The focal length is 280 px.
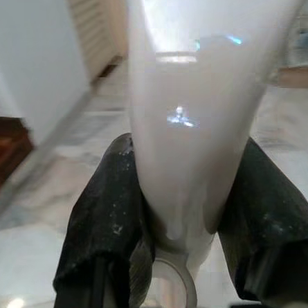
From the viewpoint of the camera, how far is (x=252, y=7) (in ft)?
0.199

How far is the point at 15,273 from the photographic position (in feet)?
2.822

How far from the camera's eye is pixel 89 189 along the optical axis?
0.063 metres

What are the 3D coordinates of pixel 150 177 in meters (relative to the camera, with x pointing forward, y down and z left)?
(0.057, 0.005, 0.001)

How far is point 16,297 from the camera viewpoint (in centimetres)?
81.7

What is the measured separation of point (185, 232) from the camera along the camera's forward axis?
0.065 metres

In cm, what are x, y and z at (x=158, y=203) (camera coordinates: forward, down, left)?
(6.0, 1.0, -0.1)

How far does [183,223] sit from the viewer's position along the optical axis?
63 millimetres

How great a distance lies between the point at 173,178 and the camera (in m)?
0.056

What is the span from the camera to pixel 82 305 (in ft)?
0.217

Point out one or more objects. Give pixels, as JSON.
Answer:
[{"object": "dustpan handle", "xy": [200, 88]}]
